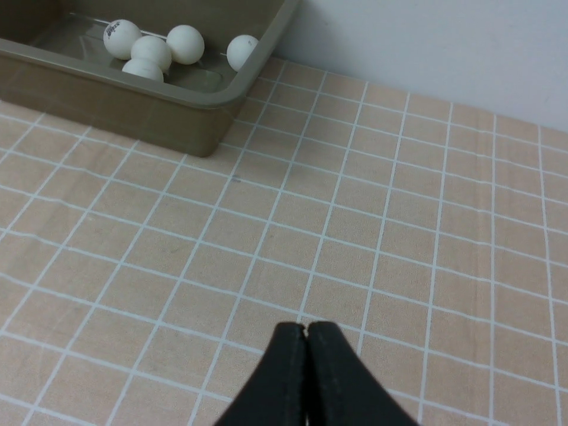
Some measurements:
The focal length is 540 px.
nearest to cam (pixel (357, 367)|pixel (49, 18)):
Pixel (357, 367).
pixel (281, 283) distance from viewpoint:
41.5 cm.
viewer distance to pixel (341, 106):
57.1 cm.
